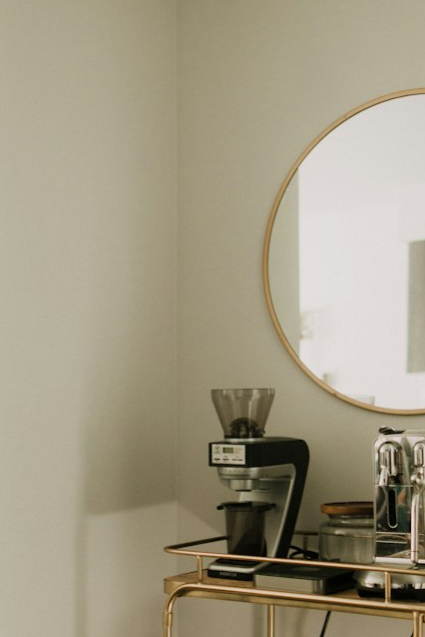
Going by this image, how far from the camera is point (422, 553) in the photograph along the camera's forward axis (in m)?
1.80

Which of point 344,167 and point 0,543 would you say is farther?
point 344,167

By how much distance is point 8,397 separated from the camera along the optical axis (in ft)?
6.67

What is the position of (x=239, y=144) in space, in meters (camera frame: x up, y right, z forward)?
(0.44, 0.06, 2.58)

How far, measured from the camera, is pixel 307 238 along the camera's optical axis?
2.42m

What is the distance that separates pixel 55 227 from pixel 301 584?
95cm

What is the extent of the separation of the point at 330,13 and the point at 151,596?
1.50 m

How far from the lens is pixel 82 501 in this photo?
87.8 inches

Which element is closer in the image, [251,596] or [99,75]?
[251,596]

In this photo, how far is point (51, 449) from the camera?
2143 mm

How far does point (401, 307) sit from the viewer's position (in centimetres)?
227

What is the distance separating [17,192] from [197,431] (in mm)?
809

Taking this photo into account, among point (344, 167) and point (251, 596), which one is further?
point (344, 167)

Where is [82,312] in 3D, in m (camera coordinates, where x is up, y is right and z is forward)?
(0.01, -0.30, 2.28)

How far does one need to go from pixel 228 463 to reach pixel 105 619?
1.87 feet

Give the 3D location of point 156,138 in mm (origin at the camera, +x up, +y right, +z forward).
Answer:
(462, -147, 2610)

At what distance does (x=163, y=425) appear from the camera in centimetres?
254

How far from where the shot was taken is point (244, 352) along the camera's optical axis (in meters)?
2.50

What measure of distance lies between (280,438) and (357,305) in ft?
1.20

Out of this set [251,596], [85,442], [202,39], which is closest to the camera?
[251,596]

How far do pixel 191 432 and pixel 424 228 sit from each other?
780mm

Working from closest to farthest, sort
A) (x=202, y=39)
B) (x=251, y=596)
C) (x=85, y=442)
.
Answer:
1. (x=251, y=596)
2. (x=85, y=442)
3. (x=202, y=39)

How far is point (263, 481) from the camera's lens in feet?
6.68
